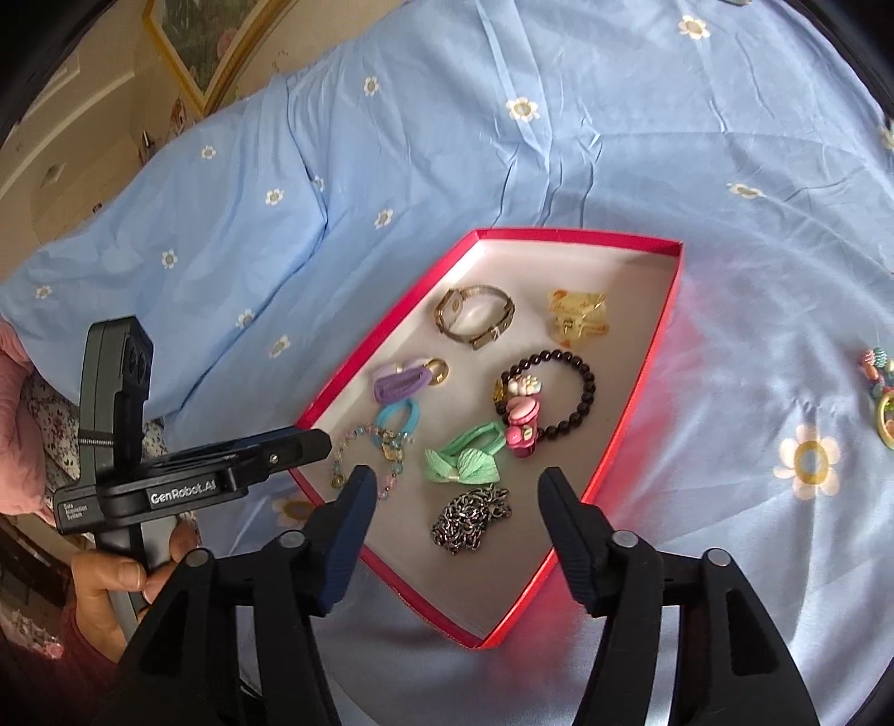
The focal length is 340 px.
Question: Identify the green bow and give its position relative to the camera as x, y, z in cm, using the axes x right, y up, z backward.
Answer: (0.4, -4.3, -18.1)

